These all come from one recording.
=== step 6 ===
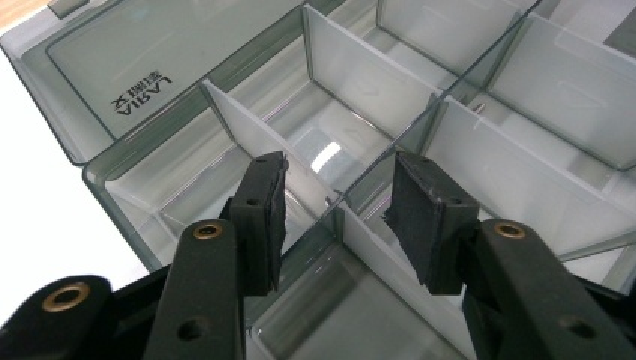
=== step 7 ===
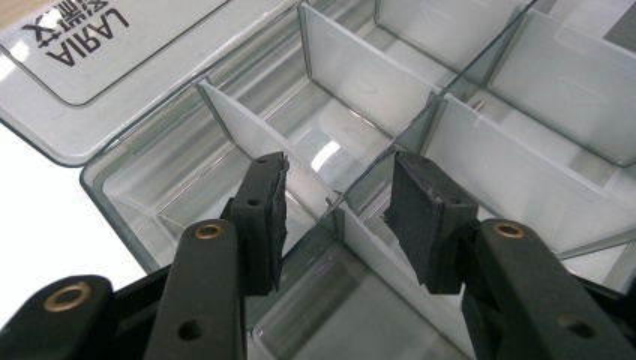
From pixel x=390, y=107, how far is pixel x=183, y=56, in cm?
Around 11.6 cm.
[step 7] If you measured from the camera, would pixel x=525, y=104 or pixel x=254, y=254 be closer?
Pixel x=254, y=254.
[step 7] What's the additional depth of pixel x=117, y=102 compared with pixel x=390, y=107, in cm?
Around 3.7 cm.
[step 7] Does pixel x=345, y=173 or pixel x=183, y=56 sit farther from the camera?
Pixel x=183, y=56.
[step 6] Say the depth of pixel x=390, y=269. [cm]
Around 10.4 cm.
